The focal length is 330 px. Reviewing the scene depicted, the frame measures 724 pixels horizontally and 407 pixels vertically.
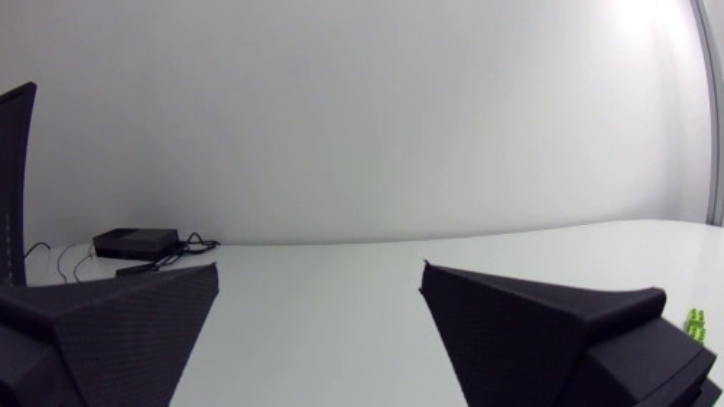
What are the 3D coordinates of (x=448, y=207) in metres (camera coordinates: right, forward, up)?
(0.212, 0.782, -0.010)

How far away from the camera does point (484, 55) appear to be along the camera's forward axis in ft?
2.289

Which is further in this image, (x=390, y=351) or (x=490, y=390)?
(x=390, y=351)

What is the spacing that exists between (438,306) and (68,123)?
116.6cm

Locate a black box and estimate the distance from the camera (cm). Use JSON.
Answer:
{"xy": [138, 243], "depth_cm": 66.5}

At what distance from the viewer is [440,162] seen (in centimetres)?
75.8

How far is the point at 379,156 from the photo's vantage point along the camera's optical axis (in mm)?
755

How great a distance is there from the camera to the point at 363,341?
398 millimetres

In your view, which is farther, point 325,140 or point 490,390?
point 325,140

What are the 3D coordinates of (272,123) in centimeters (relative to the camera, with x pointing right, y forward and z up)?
(-20.9, 73.7, 18.9)

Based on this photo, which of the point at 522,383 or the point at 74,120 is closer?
the point at 522,383

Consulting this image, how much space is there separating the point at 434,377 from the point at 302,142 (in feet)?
1.924

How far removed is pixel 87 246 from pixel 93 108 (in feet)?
1.417

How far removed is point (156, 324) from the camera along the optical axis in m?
0.064

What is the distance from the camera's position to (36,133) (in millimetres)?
710

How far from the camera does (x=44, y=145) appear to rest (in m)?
0.725

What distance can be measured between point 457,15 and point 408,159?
37.8 centimetres

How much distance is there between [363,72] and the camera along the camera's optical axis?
711 mm
